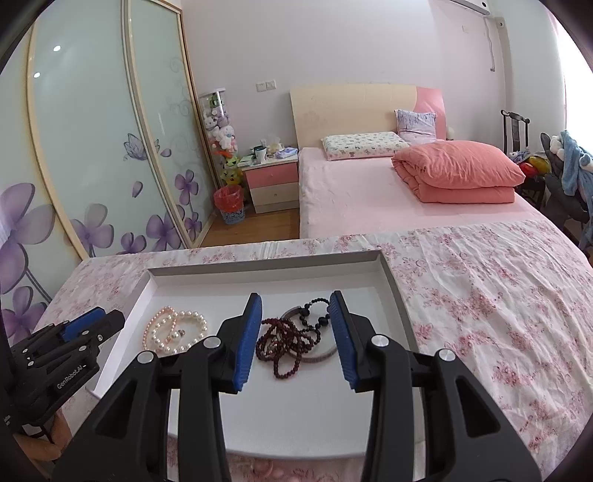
camera depth of point (x=427, y=152) ... 946 mm
red beads pixel ... (x=287, y=343)
estimated depth of point (x=252, y=391) ... 169 mm
